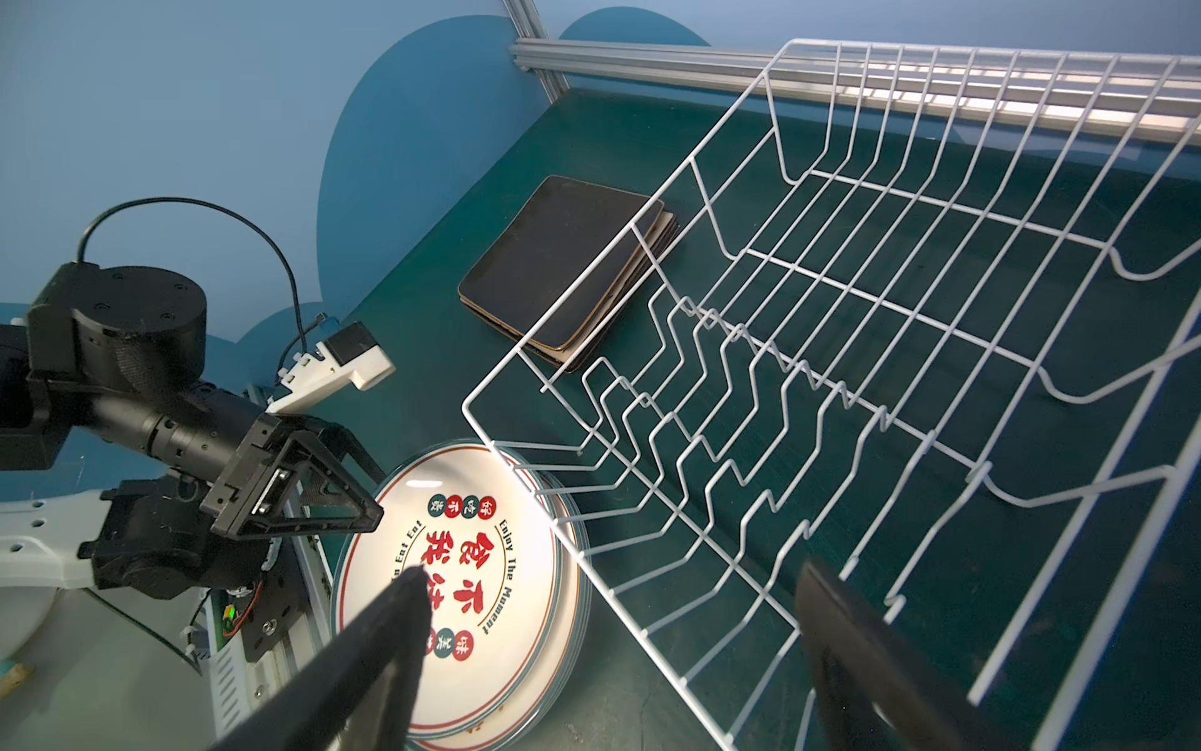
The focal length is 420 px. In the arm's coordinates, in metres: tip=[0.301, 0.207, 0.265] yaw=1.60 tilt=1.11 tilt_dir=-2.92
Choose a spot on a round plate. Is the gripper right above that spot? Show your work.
Round plate: pixel (465, 525)
Spot straight below the gripper: (731, 646)
Gap right in the image ≈ -0.220 m
Gap up in the image ≈ 0.085 m
Image right, in the arm's axes = (cos(yaw), sin(yaw)) = (cos(1.60), sin(1.60)) = (-0.029, 1.000)
Image up, in the arm's axes = (-sin(yaw), cos(yaw)) = (-1.000, -0.029)
Move = gap right * image right + gap up * image up = -0.220 * (-0.029, 1.000) + 0.085 * (-1.000, -0.029) = (-0.079, -0.222) m
Target = tip + move = (0.301, 0.207) + (-0.079, -0.222) = (0.222, -0.015) m
Distance to move = sqrt((-0.079)^2 + (-0.222)^2) = 0.236 m
Lined up (within 0.02 m)? 0.236 >= 0.02, so no
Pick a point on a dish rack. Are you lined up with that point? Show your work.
Dish rack: pixel (894, 368)
Spot straight below the gripper: (731, 646)
Gap right in the image ≈ 0.149 m
Gap up in the image ≈ 0.163 m
Image right, in the arm's axes = (cos(yaw), sin(yaw)) = (cos(1.60), sin(1.60)) = (-0.029, 1.000)
Image up, in the arm's axes = (-sin(yaw), cos(yaw)) = (-1.000, -0.029)
Move = gap right * image right + gap up * image up = 0.149 * (-0.029, 1.000) + 0.163 * (-1.000, -0.029) = (-0.167, 0.144) m
Target = tip + move = (0.301, 0.207) + (-0.167, 0.144) = (0.134, 0.351) m
Distance to move = sqrt((-0.167)^2 + 0.144^2) = 0.221 m
Lined up (within 0.02 m)? 0.221 >= 0.02, so no
